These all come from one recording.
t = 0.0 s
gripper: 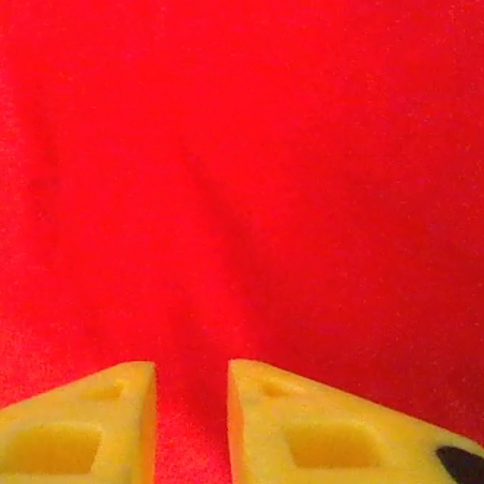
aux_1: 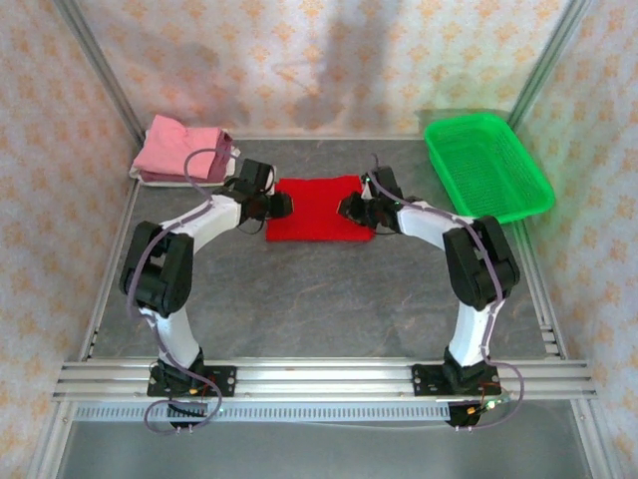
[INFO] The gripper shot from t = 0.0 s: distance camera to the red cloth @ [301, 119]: 15.3 centimetres
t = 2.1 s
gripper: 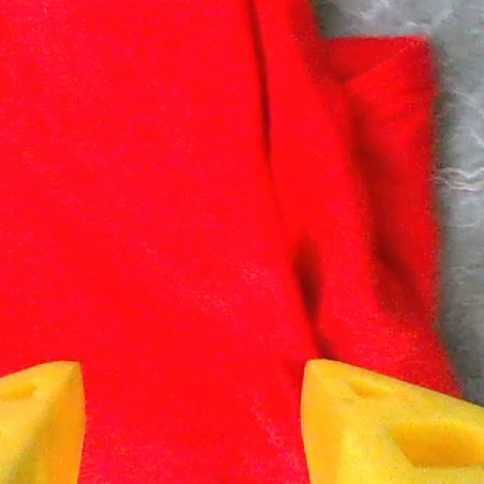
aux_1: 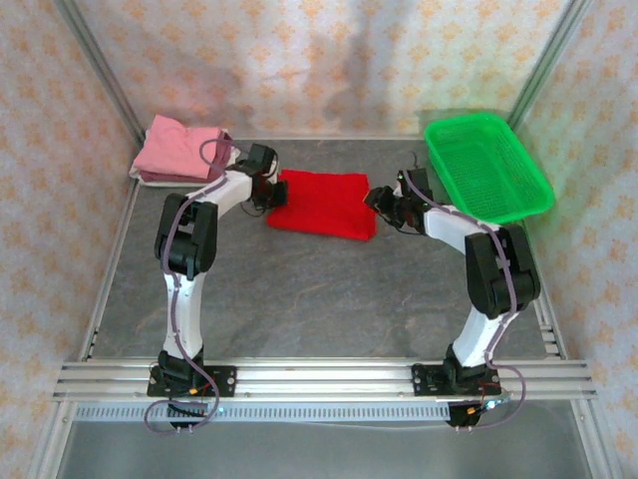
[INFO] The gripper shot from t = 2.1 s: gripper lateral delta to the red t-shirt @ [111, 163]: 2.9 centimetres to the left
